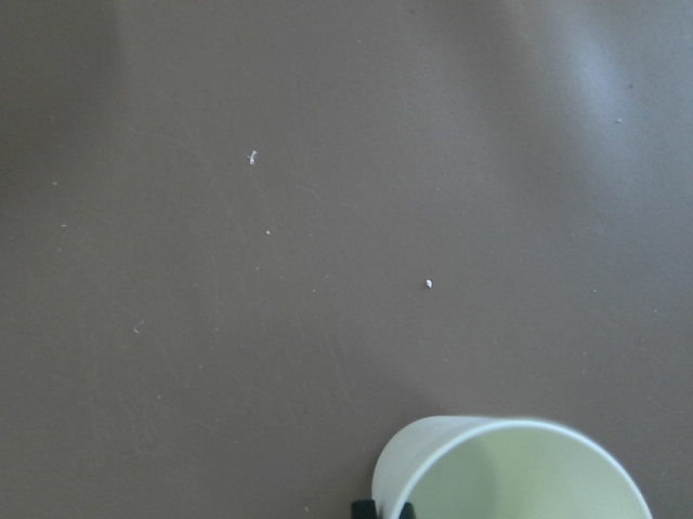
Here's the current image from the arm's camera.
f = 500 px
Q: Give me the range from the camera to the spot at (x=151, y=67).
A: 23.6 centimeters from the camera.
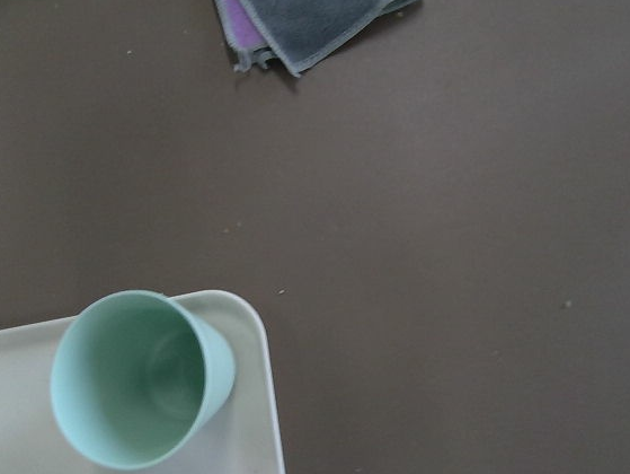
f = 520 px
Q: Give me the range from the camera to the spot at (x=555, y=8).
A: 33.7 centimeters from the camera.
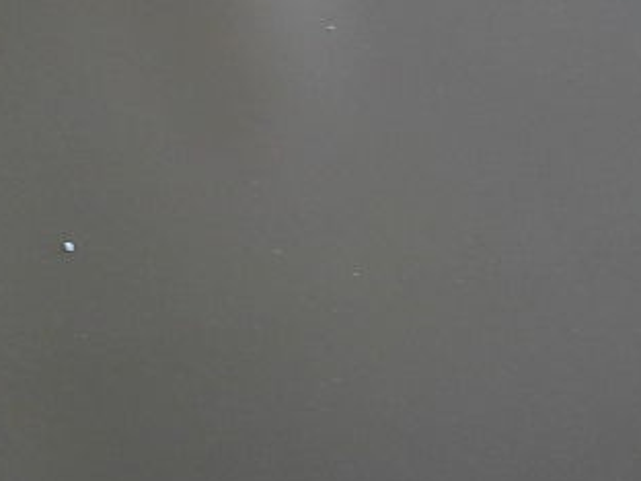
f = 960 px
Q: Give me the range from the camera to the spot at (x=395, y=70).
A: 38.7 centimeters from the camera.
